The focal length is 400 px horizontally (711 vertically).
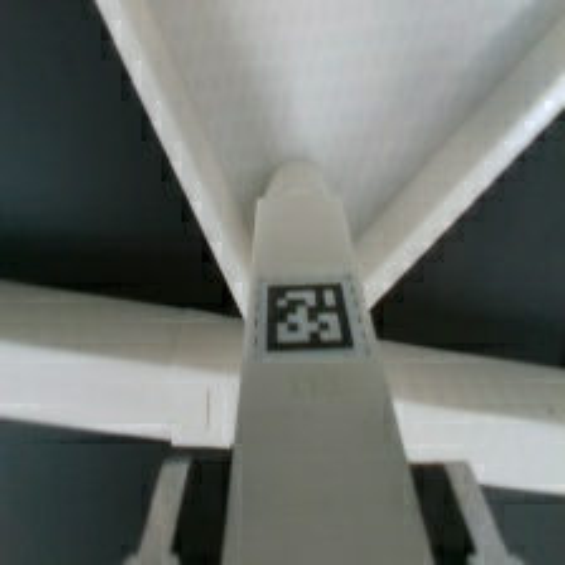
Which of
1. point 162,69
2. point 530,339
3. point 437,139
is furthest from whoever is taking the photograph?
point 530,339

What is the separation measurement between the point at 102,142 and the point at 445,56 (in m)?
0.147

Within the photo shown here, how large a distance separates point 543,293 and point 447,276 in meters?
0.047

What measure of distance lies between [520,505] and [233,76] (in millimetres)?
199

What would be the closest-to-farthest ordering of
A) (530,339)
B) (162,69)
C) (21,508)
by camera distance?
(162,69), (530,339), (21,508)

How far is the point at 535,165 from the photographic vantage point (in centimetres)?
17.6

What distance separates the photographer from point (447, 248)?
0.185 meters

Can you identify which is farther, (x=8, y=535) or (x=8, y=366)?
(x=8, y=535)

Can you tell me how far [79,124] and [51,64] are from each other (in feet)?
0.055

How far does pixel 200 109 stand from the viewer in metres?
0.168

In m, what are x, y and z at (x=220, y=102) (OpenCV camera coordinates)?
(-0.028, -0.042, 0.168)

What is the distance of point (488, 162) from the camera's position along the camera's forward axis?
154 mm

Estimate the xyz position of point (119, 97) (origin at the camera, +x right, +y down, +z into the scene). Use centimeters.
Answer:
(-7.1, -4.3, 17.0)

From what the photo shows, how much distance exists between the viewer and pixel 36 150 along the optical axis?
175 mm

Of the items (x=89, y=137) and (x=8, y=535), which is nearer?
(x=89, y=137)

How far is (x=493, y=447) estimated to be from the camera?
0.566 ft

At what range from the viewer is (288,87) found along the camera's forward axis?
6.55 inches

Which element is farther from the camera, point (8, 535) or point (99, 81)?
point (8, 535)

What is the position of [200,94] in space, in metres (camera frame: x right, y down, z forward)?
(-0.036, -0.043, 0.167)

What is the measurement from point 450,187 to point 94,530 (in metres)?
0.207

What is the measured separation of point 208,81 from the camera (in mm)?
166

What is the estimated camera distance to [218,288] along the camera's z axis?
0.619 ft

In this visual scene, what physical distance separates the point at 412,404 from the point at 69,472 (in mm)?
178
